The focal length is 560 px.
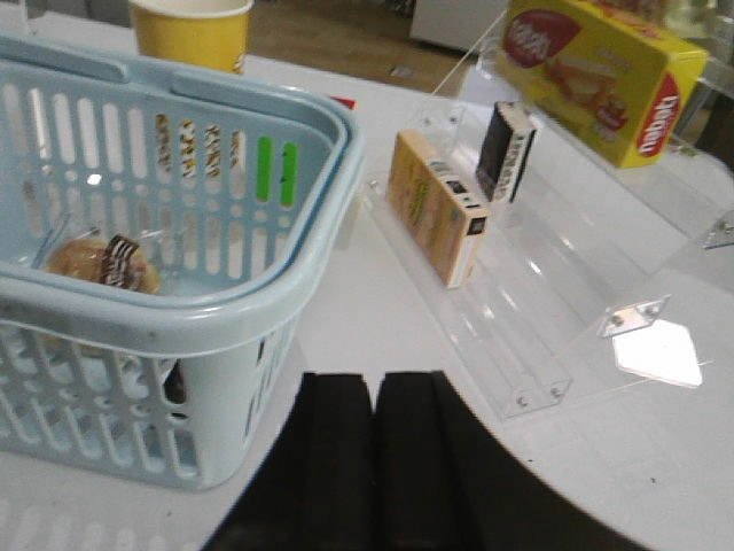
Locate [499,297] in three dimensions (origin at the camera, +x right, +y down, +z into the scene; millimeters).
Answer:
(127, 33, 529)

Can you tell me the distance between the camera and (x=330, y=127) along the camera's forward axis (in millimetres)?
369

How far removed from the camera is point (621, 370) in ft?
1.571

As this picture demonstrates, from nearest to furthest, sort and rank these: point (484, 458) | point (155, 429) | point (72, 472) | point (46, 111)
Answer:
point (484, 458), point (155, 429), point (72, 472), point (46, 111)

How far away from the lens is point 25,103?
1.343 ft

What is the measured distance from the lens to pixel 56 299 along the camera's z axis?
0.213 m

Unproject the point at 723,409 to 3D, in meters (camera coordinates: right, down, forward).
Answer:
(0.290, 0.118, 0.459)

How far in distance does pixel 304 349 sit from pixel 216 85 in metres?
0.208

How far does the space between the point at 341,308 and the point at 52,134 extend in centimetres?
26.0

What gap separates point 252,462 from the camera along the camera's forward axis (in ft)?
1.232

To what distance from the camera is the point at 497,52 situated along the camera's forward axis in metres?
0.549

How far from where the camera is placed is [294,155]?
1.291 ft

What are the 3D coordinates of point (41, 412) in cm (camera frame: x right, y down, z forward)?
(-17.9, 8.4, 31.7)

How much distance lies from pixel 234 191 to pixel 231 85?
79 millimetres

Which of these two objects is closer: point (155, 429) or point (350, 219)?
point (155, 429)

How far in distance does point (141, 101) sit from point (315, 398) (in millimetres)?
353

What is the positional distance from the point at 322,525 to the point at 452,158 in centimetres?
50.3

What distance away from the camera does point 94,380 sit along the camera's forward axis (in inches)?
11.21

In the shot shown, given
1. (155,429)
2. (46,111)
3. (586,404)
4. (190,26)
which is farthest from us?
(190,26)

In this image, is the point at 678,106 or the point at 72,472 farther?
the point at 678,106

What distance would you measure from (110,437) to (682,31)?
0.477 meters

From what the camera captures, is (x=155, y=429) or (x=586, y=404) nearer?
(x=155, y=429)

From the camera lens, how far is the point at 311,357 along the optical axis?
1.469 ft
